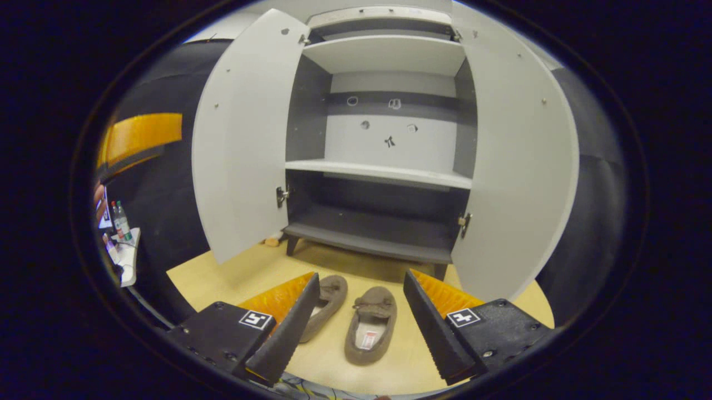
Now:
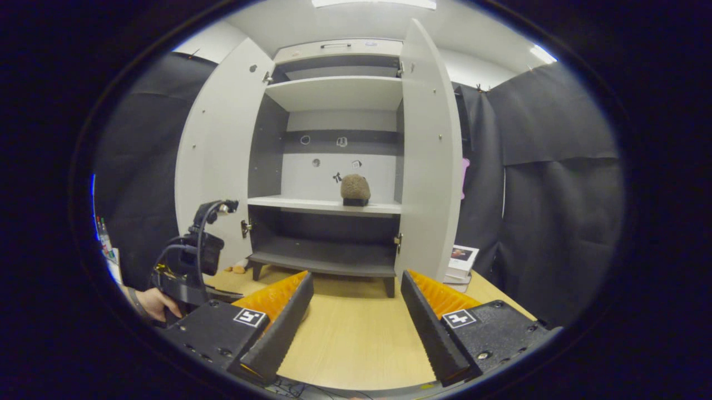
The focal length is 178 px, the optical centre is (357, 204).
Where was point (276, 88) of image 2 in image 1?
[315, 48]
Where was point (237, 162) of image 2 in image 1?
[272, 122]
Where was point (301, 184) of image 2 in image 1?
[348, 147]
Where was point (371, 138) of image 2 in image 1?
[428, 102]
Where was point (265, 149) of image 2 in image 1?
[306, 110]
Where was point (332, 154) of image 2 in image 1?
[384, 117]
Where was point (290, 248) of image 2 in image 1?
[332, 219]
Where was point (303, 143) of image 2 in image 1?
[350, 104]
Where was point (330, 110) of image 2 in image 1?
[379, 71]
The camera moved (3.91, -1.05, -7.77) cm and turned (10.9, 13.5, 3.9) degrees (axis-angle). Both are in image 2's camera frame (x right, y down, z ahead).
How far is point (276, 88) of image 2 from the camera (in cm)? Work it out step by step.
Match in image 1: (315, 48)
Lens distortion: too large to triangulate
Depth: about 45.2 cm
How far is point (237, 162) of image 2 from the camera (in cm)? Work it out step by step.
Match in image 1: (272, 122)
Lens distortion: too large to triangulate
Depth: about 41.6 cm
